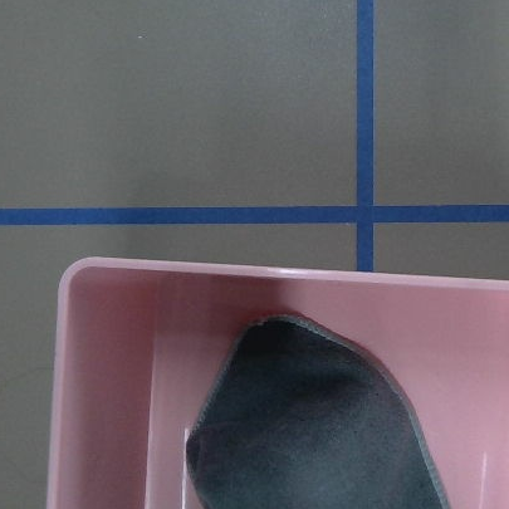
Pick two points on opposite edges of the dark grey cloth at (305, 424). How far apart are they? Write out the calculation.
True size ≈ 12.9 cm
Edge pixels: (196, 424), (417, 424)
Apparent size = 417 - 196 = 221 px
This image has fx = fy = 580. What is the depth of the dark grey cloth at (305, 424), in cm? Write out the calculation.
Depth = focal length × true size / apparent size = 580 × 12.9 / 221 = 33.9 cm
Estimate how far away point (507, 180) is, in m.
0.341
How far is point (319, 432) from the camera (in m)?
0.308
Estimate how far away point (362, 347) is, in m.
0.343
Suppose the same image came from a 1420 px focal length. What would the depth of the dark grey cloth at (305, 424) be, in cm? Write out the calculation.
Depth = focal length × true size / apparent size = 1420 × 12.9 / 221 = 82.9 cm
